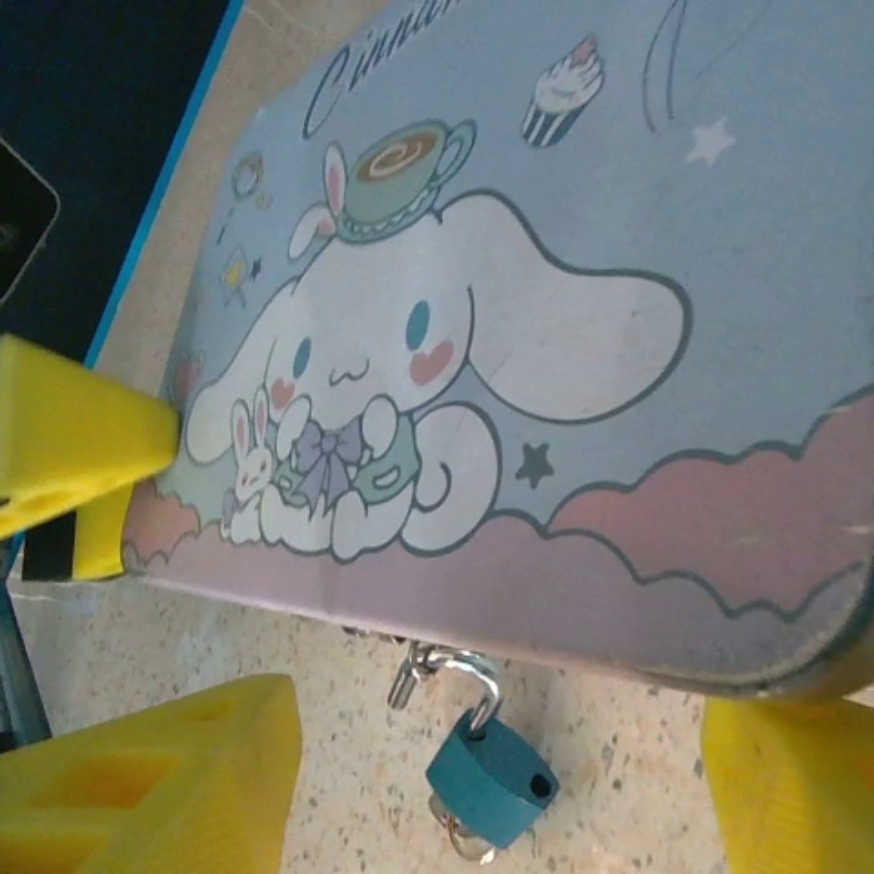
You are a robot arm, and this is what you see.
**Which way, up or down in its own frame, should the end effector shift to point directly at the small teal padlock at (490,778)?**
down

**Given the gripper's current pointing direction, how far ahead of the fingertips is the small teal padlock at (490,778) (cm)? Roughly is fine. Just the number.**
3

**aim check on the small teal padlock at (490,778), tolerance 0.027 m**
No.

